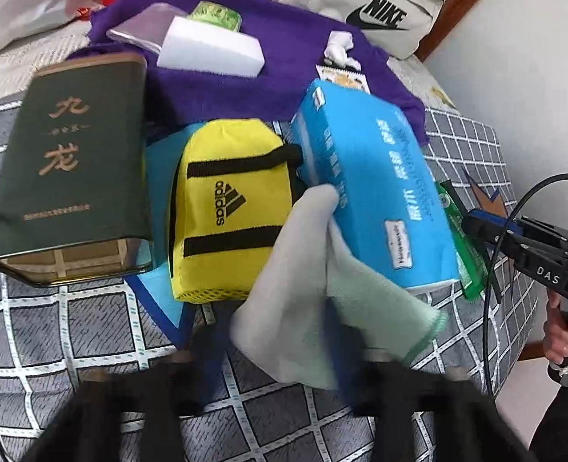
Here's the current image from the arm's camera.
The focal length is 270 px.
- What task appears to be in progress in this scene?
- Handling assorted items with grippers
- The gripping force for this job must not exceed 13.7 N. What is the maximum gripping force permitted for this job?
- The maximum permitted gripping force is 13.7 N.
- Hey, which is nearer the camera, the dark green tin seen at column 69, row 166 or the spot at column 188, row 423? Use a full sentence.
- The closer one is the dark green tin seen at column 69, row 166.
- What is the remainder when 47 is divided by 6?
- The remainder when 47 is divided by 6 is 5.
- Please tell me the depth of the purple towel seen at column 282, row 72 as seen from the camera. Report lengths in centimetres. Tell me briefly.
- It's about 24.4 centimetres away.
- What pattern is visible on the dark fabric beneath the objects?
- A grid of pale lines
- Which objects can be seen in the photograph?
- The view includes a dark box with Chinese characters, a yellow item with black bands, a blue box, a white and pale green cloth, a purple fabric, a white block-like item and a white bag.
